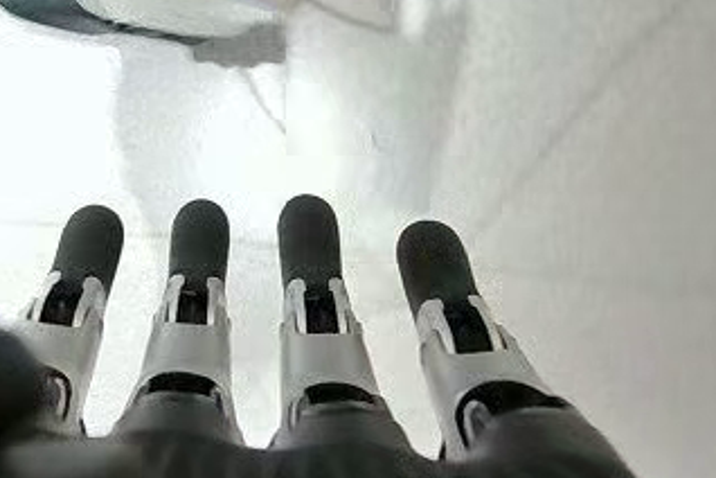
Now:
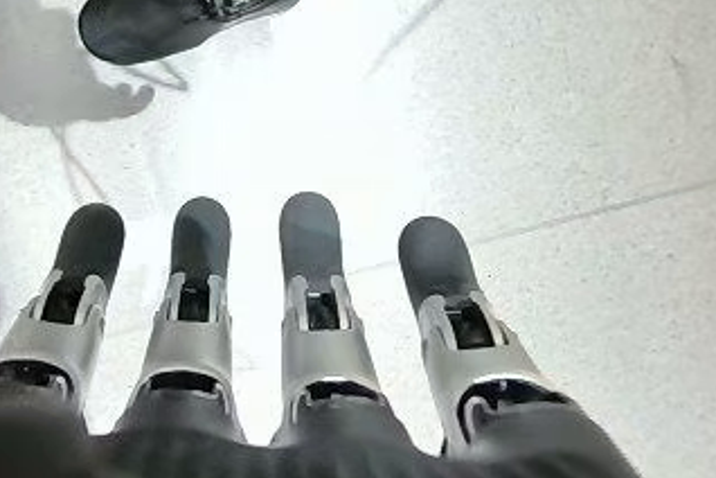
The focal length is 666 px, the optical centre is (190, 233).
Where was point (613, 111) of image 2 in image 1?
[310, 165]
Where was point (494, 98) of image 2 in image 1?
[208, 116]
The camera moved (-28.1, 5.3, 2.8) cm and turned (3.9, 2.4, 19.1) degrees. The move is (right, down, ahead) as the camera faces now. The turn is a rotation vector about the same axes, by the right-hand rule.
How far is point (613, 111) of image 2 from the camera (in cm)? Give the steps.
In image 1: (310, 165)
Lens distortion: small
With the camera's turn undone = (310, 165) rotated by (-3.9, -2.4, -19.1) degrees = (260, 180)
Shift in x = 260 − 613 = -353 px
Pixels from centre = 260 − 190 = 70 px
Depth = (focal length × move right − pixels from centre × move ahead) ÷ shift = (666 × (-28.1) − 70 × 2.8) ÷ (-353) = (-18714.6 − 196) ÷ (-353) = -18910.6 ÷ (-353) = 53.6 cm
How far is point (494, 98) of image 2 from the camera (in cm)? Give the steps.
In image 1: (208, 116)
Lens distortion: small
With the camera's turn undone = (208, 116) rotated by (-3.9, -2.4, -19.1) degrees = (149, 166)
Shift in x = 149 − 494 = -345 px
Pixels from centre = 149 − 190 = -41 px
Depth = (focal length × move right − pixels from centre × move ahead) ÷ shift = (666 × (-28.1) − (-41) × 2.8) ÷ (-345) = (-18714.6 − (-114.8)) ÷ (-345) = -18599.8 ÷ (-345) = 53.9 cm
